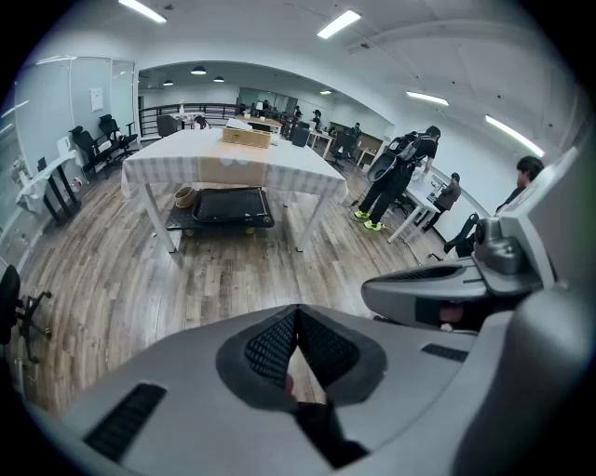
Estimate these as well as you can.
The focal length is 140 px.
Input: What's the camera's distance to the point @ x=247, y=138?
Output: Approx. 75 centimetres.
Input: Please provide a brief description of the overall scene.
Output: A bright indoor workspace with pale walls and a wood-look floor is seen through a fisheye lens, with grey and black gripper equipment in the foreground. A table covered with a patterned cloth stands near the centre, with a box on top and a black tray-like object beneath it. Several people in dark clothing are at desks to the right and in the background, while office chairs and glass panels are visible on the left.
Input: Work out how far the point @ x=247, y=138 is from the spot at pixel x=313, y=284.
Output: Approx. 116 centimetres.
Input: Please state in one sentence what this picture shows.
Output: The picture is a wide-angle view of an office-like room with wooden flooring, tables, chairs and several people, seen past grey gripper equipment in the foreground.
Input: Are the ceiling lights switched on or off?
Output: Switched on
